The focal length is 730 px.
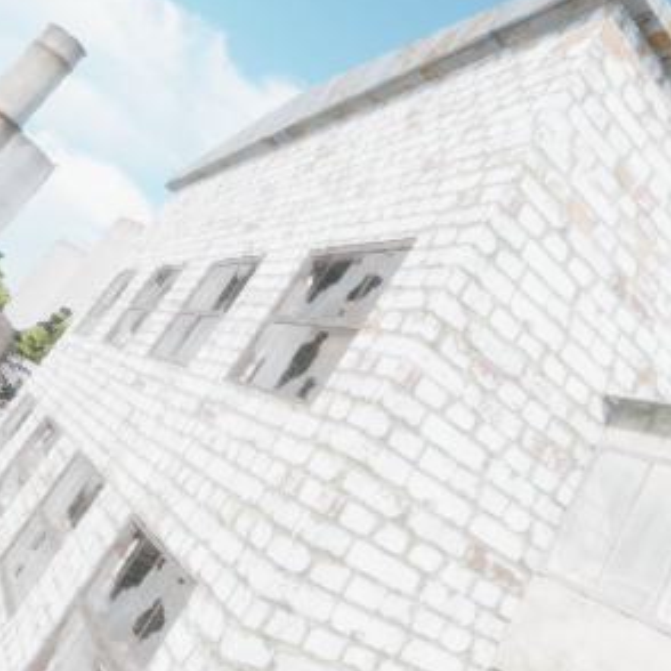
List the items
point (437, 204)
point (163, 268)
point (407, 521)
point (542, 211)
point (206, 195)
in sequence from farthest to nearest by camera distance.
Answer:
point (206, 195)
point (163, 268)
point (437, 204)
point (542, 211)
point (407, 521)

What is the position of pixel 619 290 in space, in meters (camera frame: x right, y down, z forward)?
(3.12, -0.50, 7.58)

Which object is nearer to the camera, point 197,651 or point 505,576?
point 197,651

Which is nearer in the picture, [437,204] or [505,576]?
[505,576]

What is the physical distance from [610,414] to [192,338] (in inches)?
721

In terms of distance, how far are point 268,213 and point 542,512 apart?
315 inches

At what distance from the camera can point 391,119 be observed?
1111 centimetres

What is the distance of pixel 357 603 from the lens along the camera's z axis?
6412 millimetres

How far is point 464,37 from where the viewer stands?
9.70 metres

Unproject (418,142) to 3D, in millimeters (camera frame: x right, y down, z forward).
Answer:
(1131, -2523, 9561)

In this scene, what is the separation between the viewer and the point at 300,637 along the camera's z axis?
6206 millimetres

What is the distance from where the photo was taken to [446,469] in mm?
6735

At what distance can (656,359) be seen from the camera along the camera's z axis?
7.89 metres

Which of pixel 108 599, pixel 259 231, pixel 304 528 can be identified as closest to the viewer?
pixel 304 528

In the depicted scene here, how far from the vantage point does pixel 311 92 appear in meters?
15.4

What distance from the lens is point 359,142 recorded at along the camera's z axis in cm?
1170

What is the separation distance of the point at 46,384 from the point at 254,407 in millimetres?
12977

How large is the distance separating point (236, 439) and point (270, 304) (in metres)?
2.45

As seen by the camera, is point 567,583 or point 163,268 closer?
point 567,583

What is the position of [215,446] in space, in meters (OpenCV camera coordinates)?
(-1.27, 1.25, 8.70)

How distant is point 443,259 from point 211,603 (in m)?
3.70

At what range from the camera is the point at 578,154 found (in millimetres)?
7235

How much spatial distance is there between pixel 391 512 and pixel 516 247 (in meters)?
2.78
